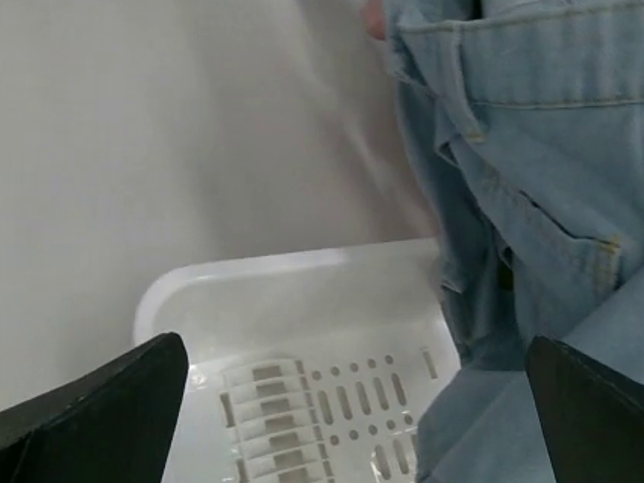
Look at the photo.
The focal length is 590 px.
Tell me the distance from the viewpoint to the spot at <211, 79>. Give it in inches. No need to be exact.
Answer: About 26 inches.
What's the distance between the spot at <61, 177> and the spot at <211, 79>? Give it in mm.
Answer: About 195 millimeters.
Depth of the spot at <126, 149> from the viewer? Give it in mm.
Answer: About 582 millimeters.
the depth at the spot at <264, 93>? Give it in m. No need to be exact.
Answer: About 0.67 meters.
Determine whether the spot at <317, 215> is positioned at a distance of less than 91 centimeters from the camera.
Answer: Yes.
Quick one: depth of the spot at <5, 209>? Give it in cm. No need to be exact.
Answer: About 52 centimeters.
